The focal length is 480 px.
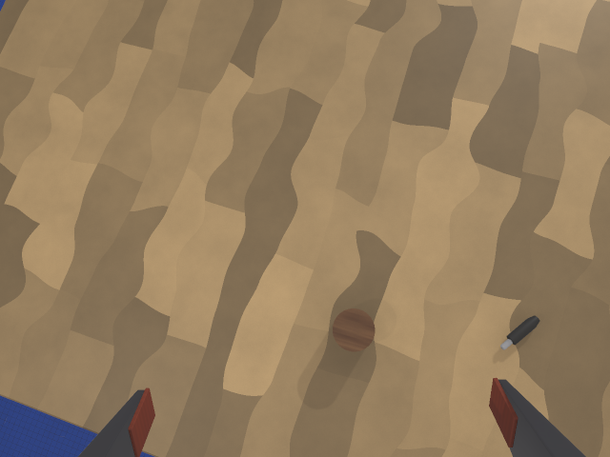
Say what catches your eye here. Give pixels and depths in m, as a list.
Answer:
- plug (520, 331): 0.438 m
- cylinder (354, 329): 0.431 m

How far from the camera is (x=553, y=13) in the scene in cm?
50.9

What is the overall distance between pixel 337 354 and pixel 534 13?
413mm

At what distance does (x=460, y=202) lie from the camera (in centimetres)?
47.6

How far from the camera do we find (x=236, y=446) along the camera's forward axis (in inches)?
17.58

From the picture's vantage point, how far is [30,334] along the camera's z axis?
0.482 meters

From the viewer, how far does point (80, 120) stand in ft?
1.725

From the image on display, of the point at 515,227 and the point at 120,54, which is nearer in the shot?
the point at 515,227

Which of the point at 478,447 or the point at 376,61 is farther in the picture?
the point at 376,61

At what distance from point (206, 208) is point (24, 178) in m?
0.205

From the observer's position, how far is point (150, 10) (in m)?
0.547

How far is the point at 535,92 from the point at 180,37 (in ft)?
1.268

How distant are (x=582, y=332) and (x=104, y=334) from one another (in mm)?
459

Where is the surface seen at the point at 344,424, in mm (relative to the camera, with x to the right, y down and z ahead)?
(37, 181, 443)

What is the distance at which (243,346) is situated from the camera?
1.523 feet

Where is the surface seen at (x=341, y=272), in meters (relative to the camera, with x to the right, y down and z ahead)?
(0.036, 0.044, 0.471)

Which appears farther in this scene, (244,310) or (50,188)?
(50,188)

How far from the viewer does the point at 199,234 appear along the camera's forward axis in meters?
0.490
